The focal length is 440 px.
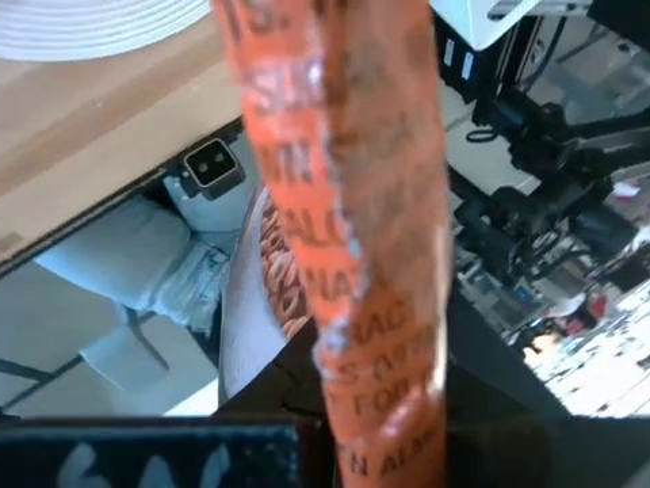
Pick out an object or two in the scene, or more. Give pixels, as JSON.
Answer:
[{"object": "box", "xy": [345, 232]}]

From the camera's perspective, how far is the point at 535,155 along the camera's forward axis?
675 mm

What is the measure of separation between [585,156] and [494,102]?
15.7 cm

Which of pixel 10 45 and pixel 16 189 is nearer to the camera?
pixel 10 45

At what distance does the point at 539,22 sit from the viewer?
603 millimetres

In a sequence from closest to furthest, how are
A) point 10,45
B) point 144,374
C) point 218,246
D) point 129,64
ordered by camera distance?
point 10,45 → point 129,64 → point 144,374 → point 218,246

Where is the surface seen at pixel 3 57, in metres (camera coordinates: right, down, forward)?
(-0.213, -0.123, 0.281)

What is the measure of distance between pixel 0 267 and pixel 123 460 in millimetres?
478

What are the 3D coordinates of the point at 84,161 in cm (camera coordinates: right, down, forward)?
(-21.3, -7.2, 38.0)

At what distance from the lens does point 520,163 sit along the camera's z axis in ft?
2.296

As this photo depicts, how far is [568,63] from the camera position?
2705 mm

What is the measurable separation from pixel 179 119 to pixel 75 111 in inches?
3.59

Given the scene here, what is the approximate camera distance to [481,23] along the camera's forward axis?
431mm

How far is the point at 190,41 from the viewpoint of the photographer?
354 millimetres

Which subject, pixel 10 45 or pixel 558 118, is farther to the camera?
pixel 558 118

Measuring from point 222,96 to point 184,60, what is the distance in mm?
57

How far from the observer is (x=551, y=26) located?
63.3cm

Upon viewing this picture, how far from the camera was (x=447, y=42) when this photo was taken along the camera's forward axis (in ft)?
2.190
